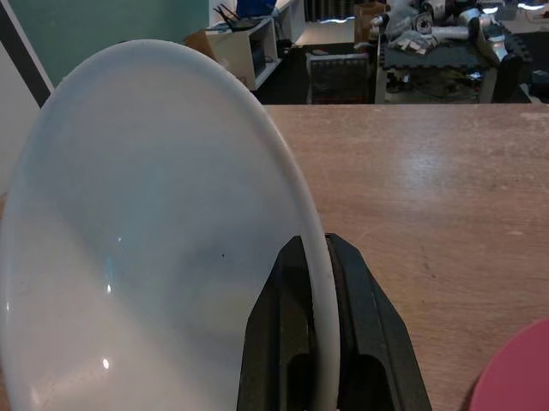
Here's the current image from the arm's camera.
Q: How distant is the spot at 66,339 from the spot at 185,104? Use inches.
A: Approximately 4.1 in.
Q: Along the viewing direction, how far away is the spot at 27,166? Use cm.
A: Approximately 12.5 cm.
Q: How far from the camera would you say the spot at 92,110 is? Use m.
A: Approximately 0.115 m.
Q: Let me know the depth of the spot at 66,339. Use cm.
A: Approximately 13.3 cm.
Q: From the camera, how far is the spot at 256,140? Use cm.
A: Approximately 7.3 cm.
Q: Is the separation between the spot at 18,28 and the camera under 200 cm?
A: Yes.
